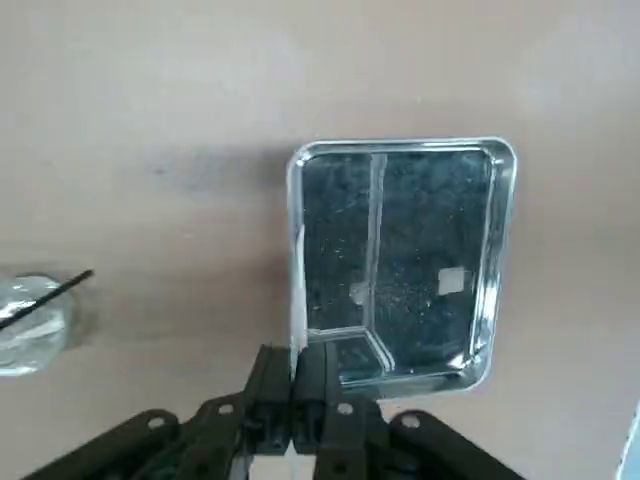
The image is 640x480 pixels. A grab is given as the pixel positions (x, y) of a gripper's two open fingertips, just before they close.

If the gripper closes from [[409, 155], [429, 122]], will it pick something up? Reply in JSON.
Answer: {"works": false, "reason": "off_balance"}

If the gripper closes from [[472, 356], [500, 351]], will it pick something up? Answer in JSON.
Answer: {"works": false, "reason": "slips"}

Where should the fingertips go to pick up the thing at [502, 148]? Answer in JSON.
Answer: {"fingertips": [[477, 267], [507, 263]]}

